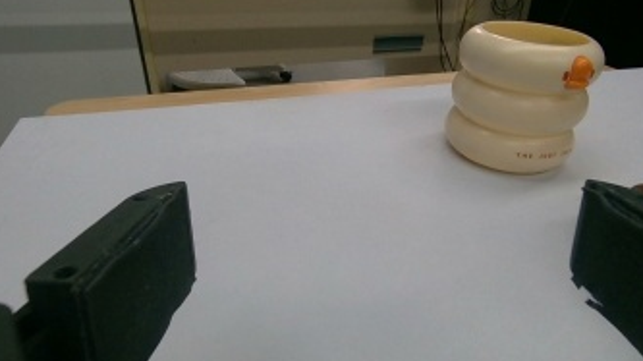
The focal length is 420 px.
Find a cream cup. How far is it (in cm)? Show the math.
Location: (518, 112)
Endpoints: (452, 96), (581, 118)
Apparent size = √((581 − 452)² + (118 − 96)²) = 131 px
Real size ≈ 9.5 cm
Depth = focal length × real size ÷ apparent size = 420 × 9.5 ÷ 131 = 30.5 cm
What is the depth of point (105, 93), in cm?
132.3
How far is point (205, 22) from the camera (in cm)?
134.8
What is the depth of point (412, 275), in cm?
23.0
